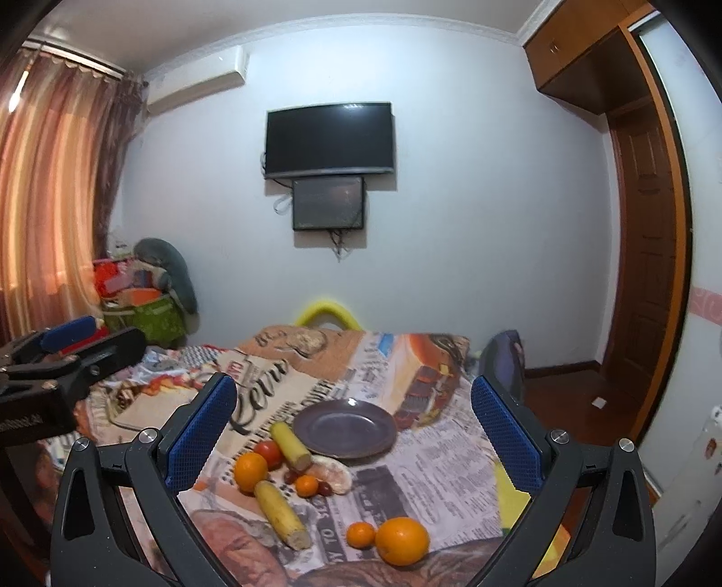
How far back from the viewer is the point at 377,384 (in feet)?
2.153

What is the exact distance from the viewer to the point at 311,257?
1.582 meters

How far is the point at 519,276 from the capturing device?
150.8cm

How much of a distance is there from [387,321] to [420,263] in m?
0.392

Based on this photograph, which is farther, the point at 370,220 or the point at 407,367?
the point at 370,220

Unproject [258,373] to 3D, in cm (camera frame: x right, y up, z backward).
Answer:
(-24.4, -19.1, -67.5)

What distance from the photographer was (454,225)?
148.1cm

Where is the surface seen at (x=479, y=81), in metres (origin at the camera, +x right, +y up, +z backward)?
(0.813, 1.399, -1.247)

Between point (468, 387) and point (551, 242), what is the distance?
1.403 metres

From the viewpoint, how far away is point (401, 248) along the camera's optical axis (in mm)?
1533

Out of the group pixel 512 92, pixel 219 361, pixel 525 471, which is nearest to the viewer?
pixel 525 471

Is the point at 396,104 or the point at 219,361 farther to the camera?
the point at 396,104

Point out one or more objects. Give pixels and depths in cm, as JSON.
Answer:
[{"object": "tomato", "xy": [270, 452], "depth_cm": 38.0}, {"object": "dark purple plate", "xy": [345, 429], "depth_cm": 49.7}]

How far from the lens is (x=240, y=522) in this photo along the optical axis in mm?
253

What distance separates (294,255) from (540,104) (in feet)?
6.495

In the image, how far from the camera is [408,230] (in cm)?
150.9

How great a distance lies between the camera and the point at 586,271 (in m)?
1.453

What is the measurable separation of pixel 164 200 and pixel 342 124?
132.8 centimetres
